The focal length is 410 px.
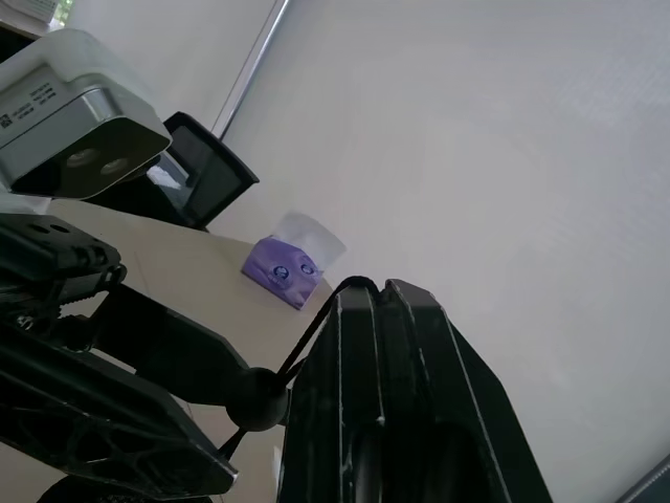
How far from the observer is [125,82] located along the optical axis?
11.5 cm

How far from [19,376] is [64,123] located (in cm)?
6.0

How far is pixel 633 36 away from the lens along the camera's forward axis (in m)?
0.796

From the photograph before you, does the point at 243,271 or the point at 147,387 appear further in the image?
the point at 243,271

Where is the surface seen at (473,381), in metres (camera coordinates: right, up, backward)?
(0.022, -0.020, -0.063)

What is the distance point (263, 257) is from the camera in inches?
29.55

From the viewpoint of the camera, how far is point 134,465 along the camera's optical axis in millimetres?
95

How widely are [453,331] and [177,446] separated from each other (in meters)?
0.071

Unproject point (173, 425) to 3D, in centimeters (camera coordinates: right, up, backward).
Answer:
(-3.7, -4.1, -9.7)

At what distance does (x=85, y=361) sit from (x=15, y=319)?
36 millimetres

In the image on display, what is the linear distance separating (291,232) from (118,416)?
2.324 ft

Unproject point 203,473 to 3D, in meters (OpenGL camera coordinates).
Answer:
(-0.031, -0.054, -0.100)

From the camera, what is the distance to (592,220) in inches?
31.64

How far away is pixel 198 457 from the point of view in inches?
3.89

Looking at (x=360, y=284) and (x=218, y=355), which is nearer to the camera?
(x=360, y=284)

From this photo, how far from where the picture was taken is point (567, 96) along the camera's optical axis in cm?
82.6

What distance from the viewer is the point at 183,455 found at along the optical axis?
0.098 meters

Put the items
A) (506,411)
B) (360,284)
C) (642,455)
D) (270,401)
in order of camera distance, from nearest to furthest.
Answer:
(506,411) < (360,284) < (270,401) < (642,455)

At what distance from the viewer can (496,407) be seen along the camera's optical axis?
61mm

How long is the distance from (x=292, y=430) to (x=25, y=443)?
0.212ft

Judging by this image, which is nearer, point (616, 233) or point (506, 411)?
point (506, 411)

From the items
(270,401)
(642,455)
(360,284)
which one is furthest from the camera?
(642,455)

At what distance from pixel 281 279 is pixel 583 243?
0.594m
